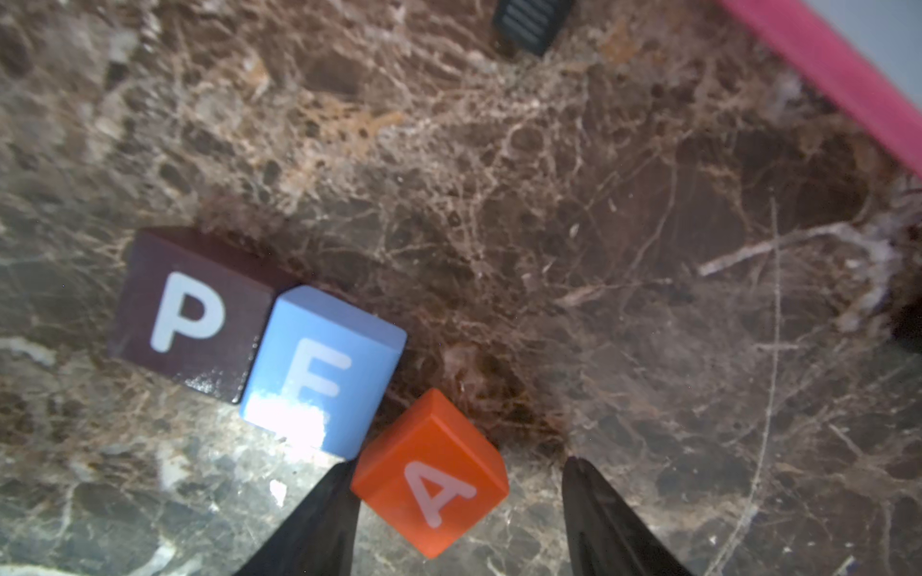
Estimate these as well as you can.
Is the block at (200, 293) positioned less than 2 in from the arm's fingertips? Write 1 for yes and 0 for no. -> 0
